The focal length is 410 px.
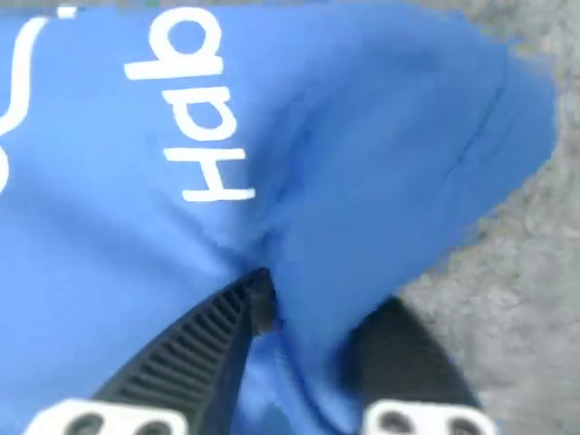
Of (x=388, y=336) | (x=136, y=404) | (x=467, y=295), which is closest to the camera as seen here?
(x=136, y=404)

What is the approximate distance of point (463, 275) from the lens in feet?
0.39

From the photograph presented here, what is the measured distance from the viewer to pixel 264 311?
0.12 m

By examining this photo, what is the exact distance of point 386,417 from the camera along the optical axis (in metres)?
0.07

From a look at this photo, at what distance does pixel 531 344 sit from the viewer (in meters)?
0.13

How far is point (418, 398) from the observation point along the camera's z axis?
0.08 m

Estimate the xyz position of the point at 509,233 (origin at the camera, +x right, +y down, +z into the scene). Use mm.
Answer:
(59, 4, 115)

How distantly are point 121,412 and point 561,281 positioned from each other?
0.387 ft

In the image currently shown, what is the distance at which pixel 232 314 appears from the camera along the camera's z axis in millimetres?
109

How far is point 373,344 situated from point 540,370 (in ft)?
0.23

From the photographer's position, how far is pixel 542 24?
0.10 m

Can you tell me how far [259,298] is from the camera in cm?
11.8

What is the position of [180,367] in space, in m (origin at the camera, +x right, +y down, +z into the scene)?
(-0.026, 0.033, 0.089)

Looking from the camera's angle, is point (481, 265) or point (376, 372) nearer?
point (376, 372)

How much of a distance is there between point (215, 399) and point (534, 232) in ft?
0.31

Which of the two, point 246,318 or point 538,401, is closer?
point 246,318

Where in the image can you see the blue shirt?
[362,136]

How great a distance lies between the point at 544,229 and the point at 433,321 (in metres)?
0.04
